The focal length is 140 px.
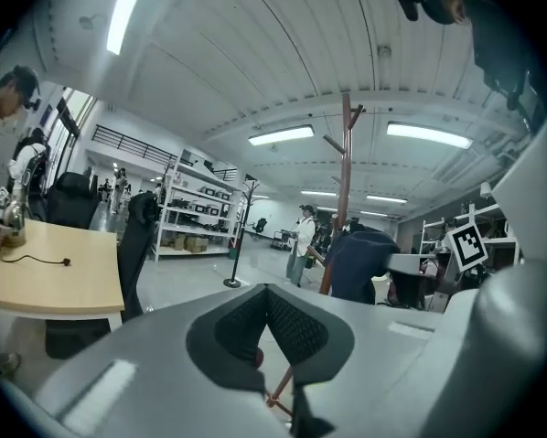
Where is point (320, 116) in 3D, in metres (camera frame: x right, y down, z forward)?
(0.744, -1.580, 1.792)

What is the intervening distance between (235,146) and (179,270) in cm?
314.1

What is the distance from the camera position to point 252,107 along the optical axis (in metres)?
1.843

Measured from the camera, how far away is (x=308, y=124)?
1667mm

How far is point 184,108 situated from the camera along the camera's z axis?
1.869 m

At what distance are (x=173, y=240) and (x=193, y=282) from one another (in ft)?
4.202

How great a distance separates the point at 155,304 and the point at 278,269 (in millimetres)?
2835

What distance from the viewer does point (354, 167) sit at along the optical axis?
116.40 inches

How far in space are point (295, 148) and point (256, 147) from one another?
98.4 centimetres

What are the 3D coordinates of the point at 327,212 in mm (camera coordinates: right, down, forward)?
(2325, -269, 5701)

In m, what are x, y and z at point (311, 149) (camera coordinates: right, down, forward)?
(0.850, -1.536, 2.819)

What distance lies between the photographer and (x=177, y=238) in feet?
7.907

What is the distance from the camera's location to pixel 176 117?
6.935ft

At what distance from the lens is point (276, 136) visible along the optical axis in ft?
6.598

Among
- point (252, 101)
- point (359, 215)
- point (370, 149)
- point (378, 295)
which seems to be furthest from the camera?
point (359, 215)

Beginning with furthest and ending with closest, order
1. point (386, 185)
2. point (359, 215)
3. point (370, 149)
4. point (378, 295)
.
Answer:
point (359, 215) → point (386, 185) → point (378, 295) → point (370, 149)

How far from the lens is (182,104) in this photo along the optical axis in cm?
176.3

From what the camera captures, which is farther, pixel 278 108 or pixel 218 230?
pixel 218 230

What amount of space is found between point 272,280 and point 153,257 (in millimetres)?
2423

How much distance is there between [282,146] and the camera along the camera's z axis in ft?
9.697

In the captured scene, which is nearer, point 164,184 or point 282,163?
point 164,184

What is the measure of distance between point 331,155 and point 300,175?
1.574 m

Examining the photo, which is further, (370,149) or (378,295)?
(378,295)
